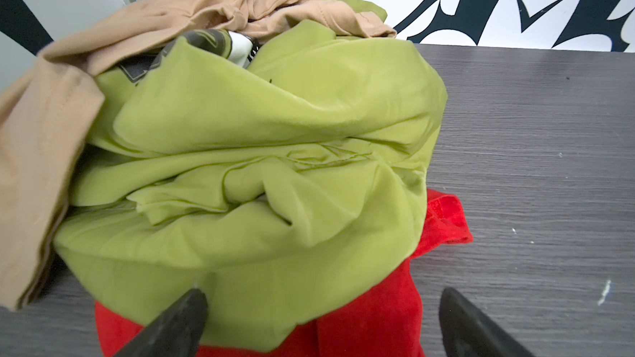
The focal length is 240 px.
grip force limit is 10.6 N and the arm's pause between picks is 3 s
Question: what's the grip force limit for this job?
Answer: 10.6 N

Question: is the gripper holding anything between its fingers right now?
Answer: no, nothing gripped

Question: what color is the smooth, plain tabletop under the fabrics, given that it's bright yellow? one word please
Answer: gray

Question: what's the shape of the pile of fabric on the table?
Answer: an irregular, crumpled heap

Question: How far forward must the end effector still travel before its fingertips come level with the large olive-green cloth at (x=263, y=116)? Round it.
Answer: 0.05 m

